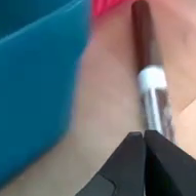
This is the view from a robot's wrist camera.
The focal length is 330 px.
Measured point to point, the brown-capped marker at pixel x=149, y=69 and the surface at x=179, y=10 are 5.3cm apart.
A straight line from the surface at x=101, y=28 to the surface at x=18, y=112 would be 8.9cm long.
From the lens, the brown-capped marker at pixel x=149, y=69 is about 14.3cm away.
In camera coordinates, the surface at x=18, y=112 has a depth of 9.4cm.
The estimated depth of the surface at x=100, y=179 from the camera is 7.3cm.
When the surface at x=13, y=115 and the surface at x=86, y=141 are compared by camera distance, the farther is the surface at x=86, y=141.
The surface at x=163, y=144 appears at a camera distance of 9.4cm.
